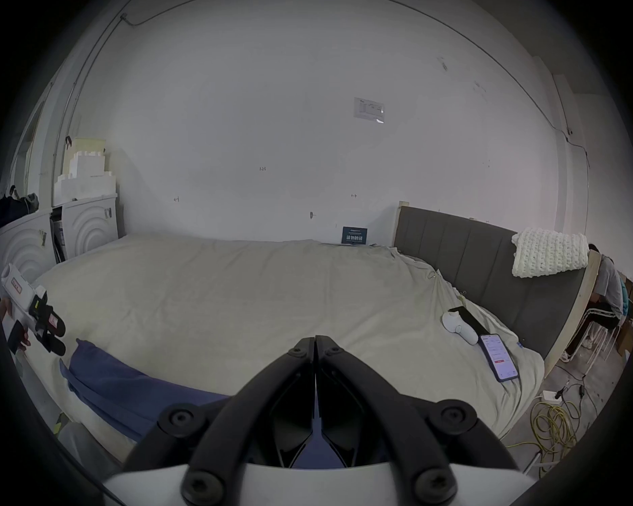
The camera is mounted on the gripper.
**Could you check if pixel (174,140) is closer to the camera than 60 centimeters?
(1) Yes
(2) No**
(2)

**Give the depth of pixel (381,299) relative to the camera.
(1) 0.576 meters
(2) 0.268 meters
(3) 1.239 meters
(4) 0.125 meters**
(1)

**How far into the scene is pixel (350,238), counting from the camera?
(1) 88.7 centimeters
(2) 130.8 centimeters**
(2)

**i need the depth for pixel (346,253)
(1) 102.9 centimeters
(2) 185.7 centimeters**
(1)

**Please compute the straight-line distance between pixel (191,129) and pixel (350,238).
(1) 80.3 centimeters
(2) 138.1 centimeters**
(2)

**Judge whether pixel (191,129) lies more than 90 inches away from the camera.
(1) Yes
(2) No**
(2)

